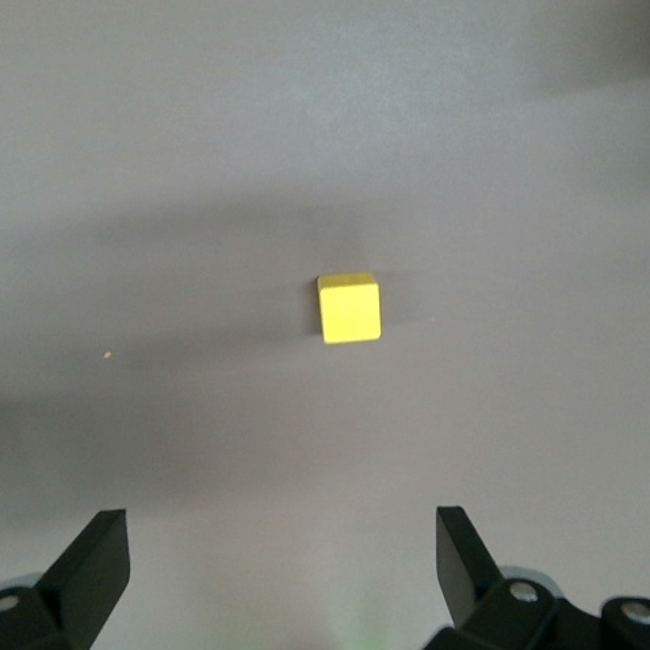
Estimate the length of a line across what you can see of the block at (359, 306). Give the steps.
Actual span ≈ 4.9 cm
Endpoints: (322, 310), (380, 305)
Span in the image = √((380 - 322)² + (310 - 305)²) = 58 px
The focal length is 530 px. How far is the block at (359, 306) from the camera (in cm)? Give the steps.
Depth = focal length · actual span / span in the image = 530 · 4.9 / 58 = 44.8 cm
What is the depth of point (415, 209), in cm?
47.1
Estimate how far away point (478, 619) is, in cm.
10.0
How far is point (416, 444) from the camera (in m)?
0.55
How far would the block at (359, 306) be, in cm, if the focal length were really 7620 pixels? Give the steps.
Depth = focal length · actual span / span in the image = 7620 · 4.9 / 58 = 643.8 cm
